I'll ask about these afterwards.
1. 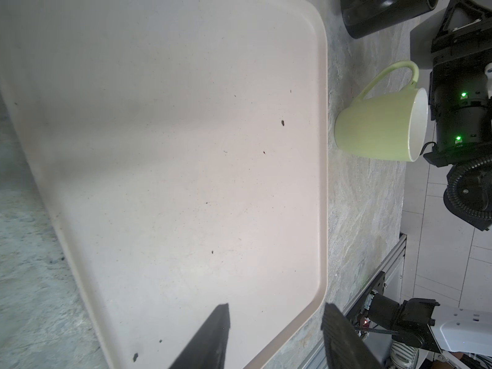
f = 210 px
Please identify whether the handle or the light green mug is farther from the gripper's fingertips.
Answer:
handle
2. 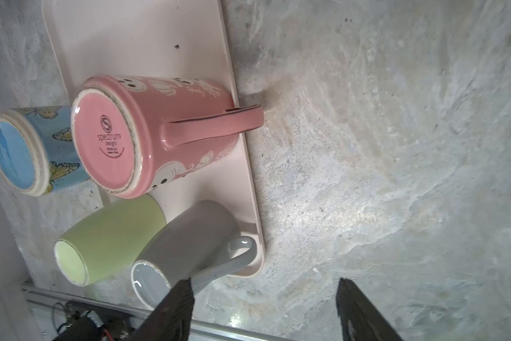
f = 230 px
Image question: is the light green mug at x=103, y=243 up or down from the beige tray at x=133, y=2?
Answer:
down
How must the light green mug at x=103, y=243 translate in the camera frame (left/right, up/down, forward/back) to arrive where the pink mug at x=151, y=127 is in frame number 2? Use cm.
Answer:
right 11.1, up 10.9, back 11.4
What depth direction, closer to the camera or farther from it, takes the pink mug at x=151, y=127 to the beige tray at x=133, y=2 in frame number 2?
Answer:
farther
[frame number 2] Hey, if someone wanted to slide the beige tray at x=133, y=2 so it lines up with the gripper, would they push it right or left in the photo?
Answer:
right
